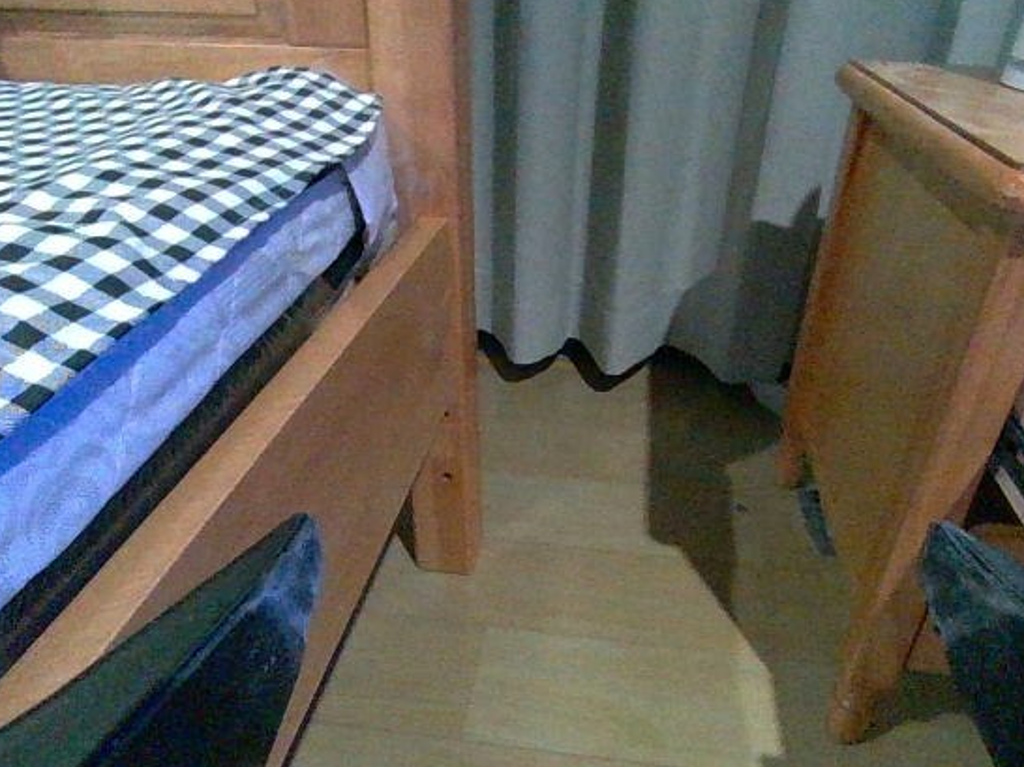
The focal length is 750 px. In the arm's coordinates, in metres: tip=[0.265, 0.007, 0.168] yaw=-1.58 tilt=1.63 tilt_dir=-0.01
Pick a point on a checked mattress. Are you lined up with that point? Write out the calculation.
Checked mattress: pixel (119, 210)
Going straight down, the gripper lands: below the image
Gap right in the image ≈ -0.175 m
Gap up in the image ≈ 0.207 m
Image right, in the arm's axes = (cos(yaw), sin(yaw)) = (cos(-1.58), sin(-1.58)) = (-0.009, -1.000)
Image up, in the arm's axes = (-sin(yaw), cos(yaw)) = (1.000, -0.009)
Move = gap right × image right + gap up × image up = -0.175 × (-0.009, -1.000) + 0.207 × (1.000, -0.009) = (0.209, 0.173) m
New position = tip + move = (0.265, 0.007) + (0.209, 0.173) = (0.474, 0.180) m
Distance to move = √(0.209² + 0.173²) = 0.271 m
Lined up (within 0.02 m)? 0.271 ≥ 0.02, so no
